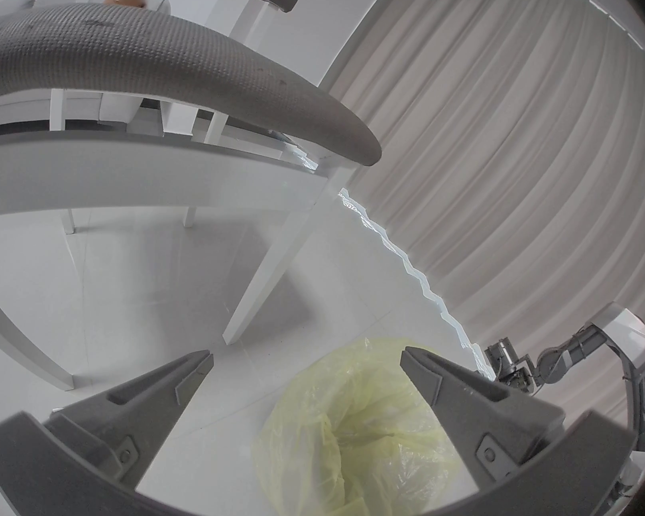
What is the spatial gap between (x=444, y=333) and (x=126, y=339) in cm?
127.8

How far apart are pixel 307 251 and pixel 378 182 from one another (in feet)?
3.032

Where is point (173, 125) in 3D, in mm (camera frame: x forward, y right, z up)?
(665, -645, 589)

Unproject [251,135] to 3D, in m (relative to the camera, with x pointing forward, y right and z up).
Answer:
(1.473, -0.569, 1.008)

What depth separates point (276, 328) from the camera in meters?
0.494

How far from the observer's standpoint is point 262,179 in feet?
0.469

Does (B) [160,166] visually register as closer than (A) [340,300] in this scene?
Yes

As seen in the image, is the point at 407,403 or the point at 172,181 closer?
the point at 172,181

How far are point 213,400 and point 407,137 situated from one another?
161.4 centimetres

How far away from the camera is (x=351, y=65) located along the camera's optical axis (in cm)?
134.7

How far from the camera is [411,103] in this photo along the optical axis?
1.161 m

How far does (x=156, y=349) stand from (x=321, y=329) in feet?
1.370

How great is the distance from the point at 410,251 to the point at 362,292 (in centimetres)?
69.6

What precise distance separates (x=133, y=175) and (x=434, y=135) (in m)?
1.471

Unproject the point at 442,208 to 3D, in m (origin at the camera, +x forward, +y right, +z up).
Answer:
(1.169, 0.744, 0.296)

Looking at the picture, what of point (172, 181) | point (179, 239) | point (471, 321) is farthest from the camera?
point (471, 321)

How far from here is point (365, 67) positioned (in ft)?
4.188

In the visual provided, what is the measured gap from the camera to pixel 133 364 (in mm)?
252

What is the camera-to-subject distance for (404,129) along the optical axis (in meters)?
1.208

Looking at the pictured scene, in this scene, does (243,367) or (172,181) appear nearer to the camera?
(172,181)

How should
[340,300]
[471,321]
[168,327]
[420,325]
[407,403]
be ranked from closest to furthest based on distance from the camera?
[407,403]
[168,327]
[340,300]
[420,325]
[471,321]

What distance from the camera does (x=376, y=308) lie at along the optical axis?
2.622 ft

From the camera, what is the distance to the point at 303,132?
0.349 ft
